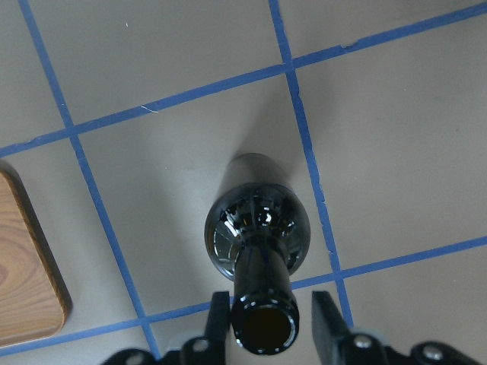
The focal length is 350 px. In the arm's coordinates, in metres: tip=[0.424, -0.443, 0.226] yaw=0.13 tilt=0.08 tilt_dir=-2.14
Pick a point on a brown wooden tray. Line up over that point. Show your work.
Brown wooden tray: pixel (34, 296)
Going straight down, the gripper lands at: (271, 309)
Error right in the picture ≈ -0.284 m
Error up in the picture ≈ -0.121 m (measured parallel to the ground, though from here the point appears above the landing spot)
Picture right, in the arm's axes = (cos(yaw), sin(yaw)) = (cos(0.13), sin(0.13)) = (0.992, 0.130)
Picture up, in the arm's axes = (-sin(yaw), cos(yaw)) = (-0.130, 0.992)
Move = error right · picture right + error up · picture up = -0.284 · (0.992, 0.130) + (-0.121) · (-0.130, 0.992) = (-0.266, -0.157) m
New position = tip + move = (0.424, -0.443) + (-0.266, -0.157) = (0.158, -0.600) m
Distance to move = √((-0.266)² + (-0.157)²) = 0.309 m
Lined up before the move (within 0.02 m)? 0.309 ≥ 0.02, so no
